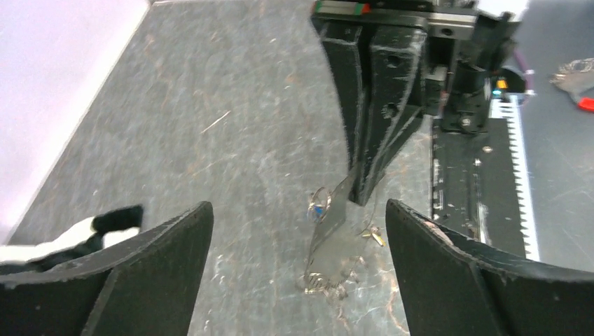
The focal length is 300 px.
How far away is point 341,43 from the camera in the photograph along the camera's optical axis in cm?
15.0

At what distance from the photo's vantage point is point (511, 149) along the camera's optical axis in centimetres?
45.7

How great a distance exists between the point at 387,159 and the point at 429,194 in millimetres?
270

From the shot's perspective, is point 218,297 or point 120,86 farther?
point 120,86

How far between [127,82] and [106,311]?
0.732 metres

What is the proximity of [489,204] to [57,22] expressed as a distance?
857 mm

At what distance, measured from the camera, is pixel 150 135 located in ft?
1.934

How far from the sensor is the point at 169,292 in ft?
0.329

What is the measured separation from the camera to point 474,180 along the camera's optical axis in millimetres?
444

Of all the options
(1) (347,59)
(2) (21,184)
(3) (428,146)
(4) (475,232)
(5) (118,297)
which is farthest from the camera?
(2) (21,184)

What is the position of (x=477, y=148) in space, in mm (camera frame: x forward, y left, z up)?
(467, -273, 32)

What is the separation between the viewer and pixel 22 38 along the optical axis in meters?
0.555

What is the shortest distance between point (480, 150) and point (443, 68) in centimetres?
34.8

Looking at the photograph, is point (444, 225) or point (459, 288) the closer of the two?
point (459, 288)

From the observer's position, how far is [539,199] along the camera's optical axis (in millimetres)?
418

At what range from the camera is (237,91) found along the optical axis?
23.84 inches

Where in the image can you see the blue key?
[319,208]

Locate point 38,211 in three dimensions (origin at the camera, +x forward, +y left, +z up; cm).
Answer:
(54.9, 48.2, -7.9)
